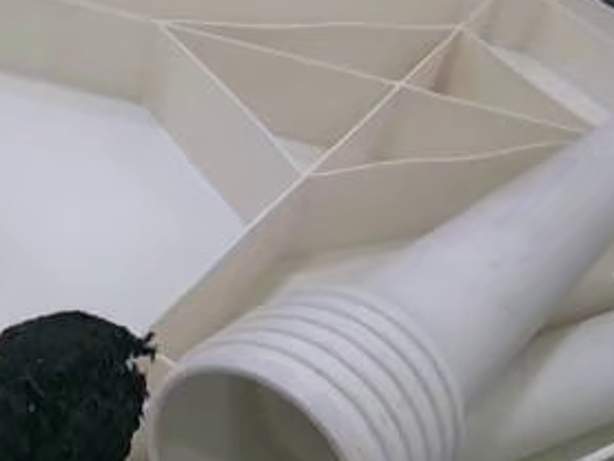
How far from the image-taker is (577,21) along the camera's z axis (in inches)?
19.95

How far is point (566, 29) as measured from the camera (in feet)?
1.659

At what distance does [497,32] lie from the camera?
1.655ft

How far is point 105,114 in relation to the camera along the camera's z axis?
0.938 feet

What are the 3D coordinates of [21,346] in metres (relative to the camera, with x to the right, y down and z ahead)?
(-0.027, 0.011, 0.084)

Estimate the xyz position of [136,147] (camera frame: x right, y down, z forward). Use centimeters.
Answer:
(-5.2, -2.5, 27.7)

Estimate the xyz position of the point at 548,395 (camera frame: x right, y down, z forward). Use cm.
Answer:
(6.0, 4.1, 21.8)

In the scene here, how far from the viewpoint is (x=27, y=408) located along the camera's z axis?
75 mm

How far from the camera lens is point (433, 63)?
39.0 centimetres

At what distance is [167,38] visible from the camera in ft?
0.930

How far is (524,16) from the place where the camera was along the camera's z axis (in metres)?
0.510

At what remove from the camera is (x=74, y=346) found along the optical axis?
8.7cm
